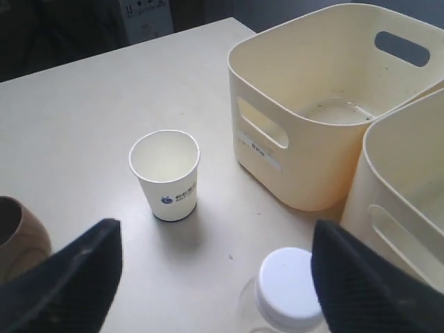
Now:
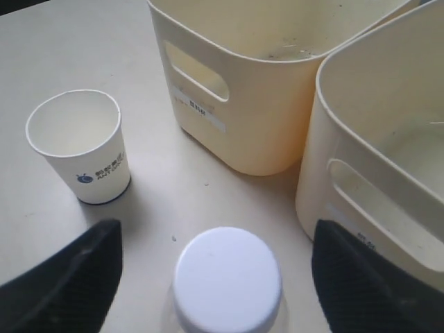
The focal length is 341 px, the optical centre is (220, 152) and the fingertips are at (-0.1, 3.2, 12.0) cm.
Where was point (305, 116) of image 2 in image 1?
[351, 165]
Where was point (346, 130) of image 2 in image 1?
[385, 184]
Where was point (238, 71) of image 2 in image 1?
[299, 128]
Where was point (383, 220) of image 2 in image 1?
[414, 260]
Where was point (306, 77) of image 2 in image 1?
[354, 136]
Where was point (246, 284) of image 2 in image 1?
[308, 286]
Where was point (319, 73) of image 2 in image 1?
[365, 136]
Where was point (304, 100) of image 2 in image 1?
[351, 152]
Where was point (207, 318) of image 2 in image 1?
[283, 305]
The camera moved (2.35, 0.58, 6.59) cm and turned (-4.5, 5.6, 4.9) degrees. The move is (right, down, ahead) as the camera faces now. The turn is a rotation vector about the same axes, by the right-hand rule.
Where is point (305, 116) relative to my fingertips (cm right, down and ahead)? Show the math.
In image 1: (351, 165)
Lens distortion: small, but there's too little parallax to triangulate reliably
Depth ≈ 27.3 cm
Right of the camera = (x − centre x) × depth / focal length = (305 − 220) × 27.3 / 341 = 6.8 cm
Down from the camera = (y − centre y) × depth / focal length = (116 − 152) × 27.3 / 341 = -2.9 cm
From the fingertips = (right, down, depth) − fingertips = (6.8, -2.9, 27.3) − (-0.1, 3.2, 12.0) = (6.9, -6.1, 15.3) cm
Between the fingers? no
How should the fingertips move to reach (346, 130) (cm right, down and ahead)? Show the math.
In image 1: (385, 184)
Lens distortion: small
With the camera's turn undone = (385, 184) rotated by (4.5, -5.6, -4.9) degrees = (346, 144)
Disparity in y = 144 − 130 = 14 px
Pixels from centre = 144 − 152 = -8 px
Depth = (focal length × move down − pixels from centre × move ahead) / disparity = (341 × 0.58 − (-8) × 6.59) / 14 = (197.78 − (-52.72)) / 14 = 250.5 / 14 = 17.9 cm
Right of the camera = (x − centre x) × depth / focal length = (346 − 220) × 17.9 / 341 = 6.6 cm
Down from the camera = (y − centre y) × depth / focal length = (130 − 152) × 17.9 / 341 = -1.2 cm
From the fingertips = (right, down, depth) − fingertips = (6.6, -1.2, 17.9) − (-0.1, 3.2, 12.0) = (6.7, -4.4, 5.9) cm
Between the fingers? no
